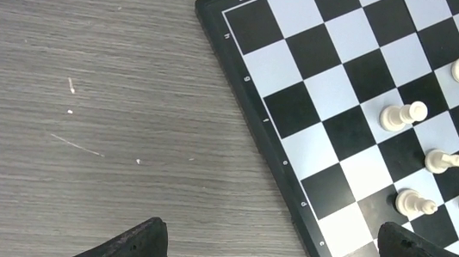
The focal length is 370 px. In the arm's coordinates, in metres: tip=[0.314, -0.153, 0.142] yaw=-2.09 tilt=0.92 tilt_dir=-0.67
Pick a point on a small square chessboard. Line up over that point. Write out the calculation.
Small square chessboard: pixel (338, 45)
Spot straight below the gripper: (242, 213)
Offset right in the picture ≈ 0.066 m
Offset up in the picture ≈ 0.120 m
Picture right, in the arm's axes = (cos(yaw), sin(yaw)) = (cos(-2.09), sin(-2.09)) = (-0.496, -0.868)
Picture up, in the arm's axes = (-sin(yaw), cos(yaw)) = (0.868, -0.496)
Move = offset right × picture right + offset up × picture up = 0.066 × (-0.496, -0.868) + 0.120 × (0.868, -0.496) = (0.071, -0.117) m
Goal = tip + move = (0.314, -0.153) + (0.071, -0.117) = (0.385, -0.270) m
Length of the move = √(0.071² + (-0.117)²) = 0.137 m
Lined up to begin with (within 0.02 m)? 0.137 ≥ 0.02, so no
